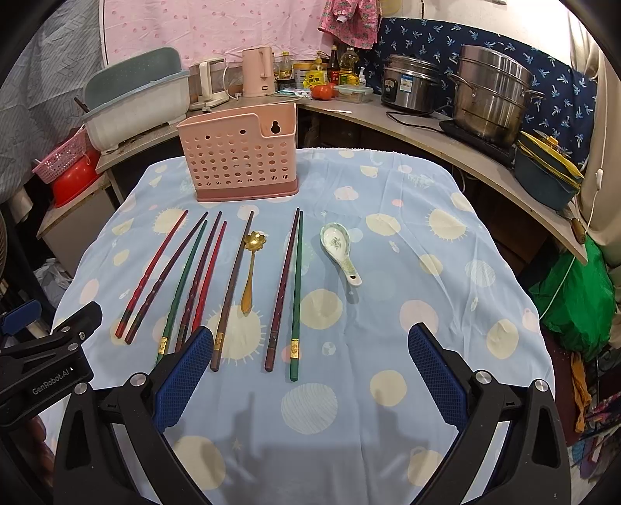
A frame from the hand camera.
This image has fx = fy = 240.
How far are pixel column 401, row 143 and pixel column 411, row 302 from each other, in cm? Just the number.

60.3

How far does pixel column 180, row 192 lie from the point of view of this shot, in cm? Just the number.

41.5

Roughly how far is pixel column 350, row 461 from pixel column 180, row 192 in the actual scene, in cm? Just the number.

50.0

Give the 3D distance separating pixel column 200, row 426 and pixel column 207, row 220. In cm, please. Just the number.

29.3

